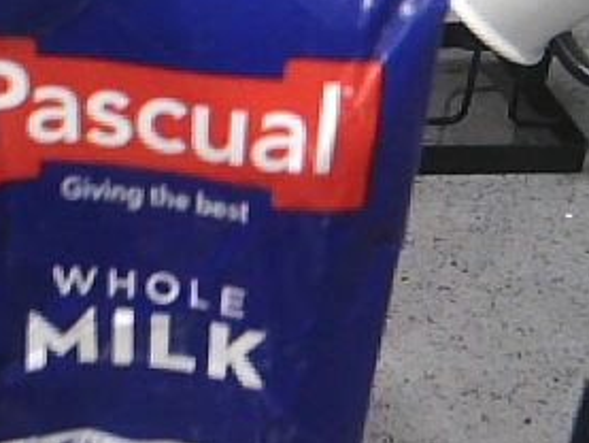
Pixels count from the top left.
Measure the spot at pixel (220, 414) to the milk at (166, 288), straight line. Report lengths in cm. 2.3 centimetres
Of the spot at pixel (239, 73) and the spot at pixel (220, 414), which sits deeper in the scene? the spot at pixel (220, 414)
Please report the distance between the lens and the milk at (166, 288). Report lengths in cm. 14.5 centimetres
